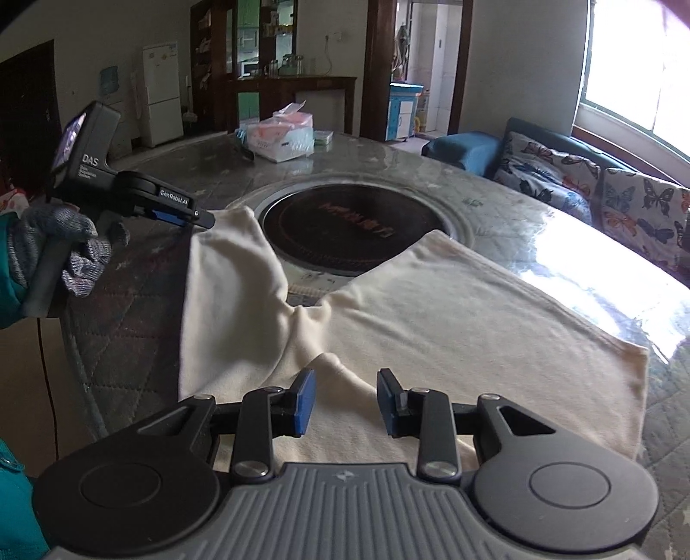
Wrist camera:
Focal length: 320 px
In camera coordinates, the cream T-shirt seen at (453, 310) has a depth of 0.26 meters.
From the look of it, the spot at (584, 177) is 1.34 meters from the camera.
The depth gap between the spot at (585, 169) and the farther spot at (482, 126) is 0.47 meters.
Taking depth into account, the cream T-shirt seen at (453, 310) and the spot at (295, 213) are 0.24 meters apart.
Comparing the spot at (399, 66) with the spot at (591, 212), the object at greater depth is the spot at (399, 66).
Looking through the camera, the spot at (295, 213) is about 0.40 meters away.
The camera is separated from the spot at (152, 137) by 3.32 meters.
